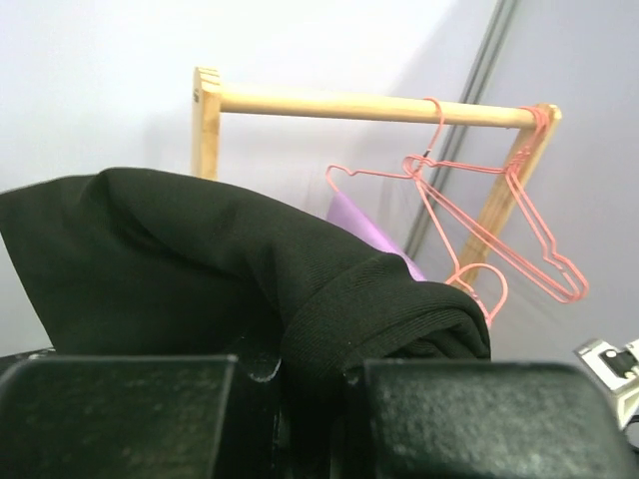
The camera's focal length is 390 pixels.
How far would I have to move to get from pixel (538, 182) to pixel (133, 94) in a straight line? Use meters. 0.700 meters
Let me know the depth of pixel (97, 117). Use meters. 0.547 meters
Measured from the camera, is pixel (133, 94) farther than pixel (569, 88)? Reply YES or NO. NO
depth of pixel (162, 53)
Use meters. 0.534 meters
